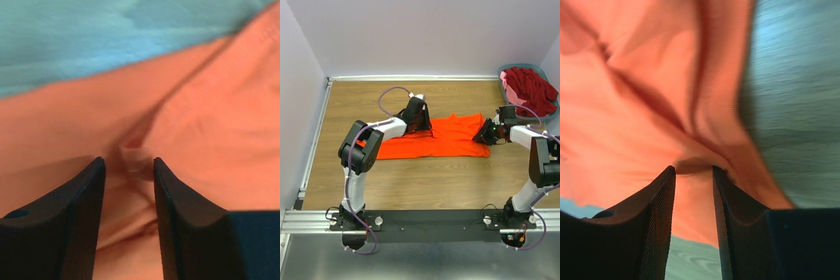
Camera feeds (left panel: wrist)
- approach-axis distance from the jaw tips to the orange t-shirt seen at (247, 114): 4.4 centimeters.
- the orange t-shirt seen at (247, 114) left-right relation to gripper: Right.
